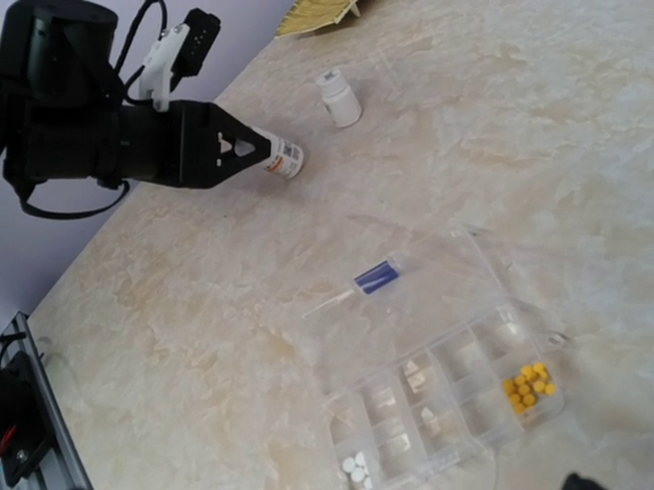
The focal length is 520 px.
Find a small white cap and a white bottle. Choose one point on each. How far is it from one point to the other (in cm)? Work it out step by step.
Small white cap: pixel (332, 82), depth ≈ 45.8 cm
White bottle: pixel (341, 102), depth ≈ 47.0 cm
Difference across the image ≈ 1.8 cm
Depth difference = 47.0 - 45.8 = 1.2 cm
Total distance = √(difference across the image² + depth difference²) = √(1.8² + 1.2²) = 2.2 cm
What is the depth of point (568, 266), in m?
0.274
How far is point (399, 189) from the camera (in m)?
0.393
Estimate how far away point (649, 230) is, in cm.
25.7
